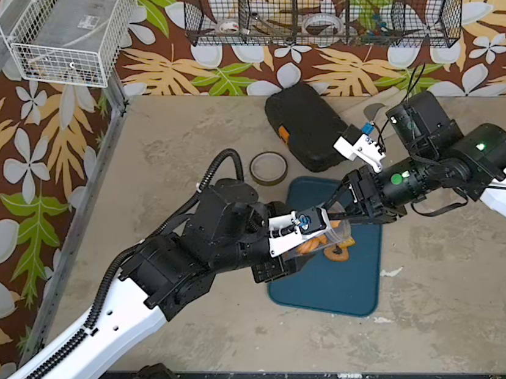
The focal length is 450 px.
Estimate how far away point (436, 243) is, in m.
0.97
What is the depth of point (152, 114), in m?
1.21
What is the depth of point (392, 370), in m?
0.82
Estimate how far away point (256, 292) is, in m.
0.89
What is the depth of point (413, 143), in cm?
58.7
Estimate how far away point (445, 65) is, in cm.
119.6
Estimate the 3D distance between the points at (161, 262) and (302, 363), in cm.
44.1
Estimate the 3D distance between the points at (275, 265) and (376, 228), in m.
0.40
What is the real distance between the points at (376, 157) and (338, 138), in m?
0.07
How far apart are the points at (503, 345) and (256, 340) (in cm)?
46.5
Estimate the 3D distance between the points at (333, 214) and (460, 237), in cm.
47.2
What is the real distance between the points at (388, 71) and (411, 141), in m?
0.64
